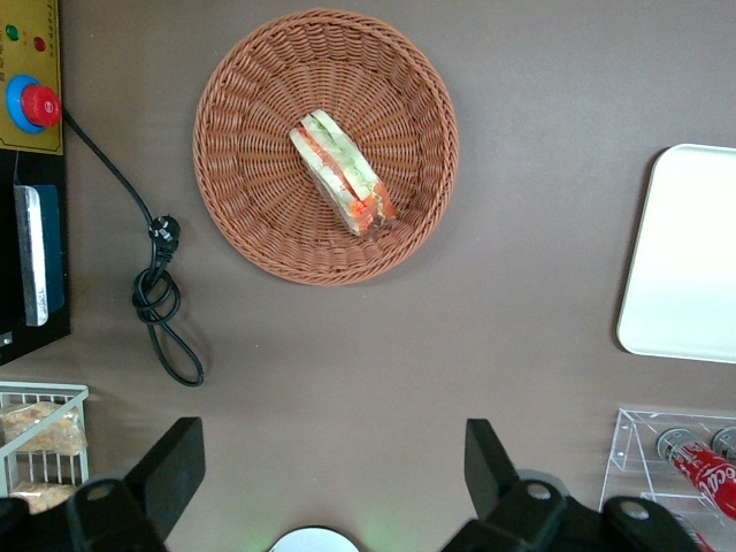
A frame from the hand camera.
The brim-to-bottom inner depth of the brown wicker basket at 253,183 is 43mm.
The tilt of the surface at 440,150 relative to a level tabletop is 62°.
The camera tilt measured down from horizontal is 79°.
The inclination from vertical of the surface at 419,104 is 30°.
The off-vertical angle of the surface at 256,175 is 89°.
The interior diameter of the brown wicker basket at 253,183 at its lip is 275mm.
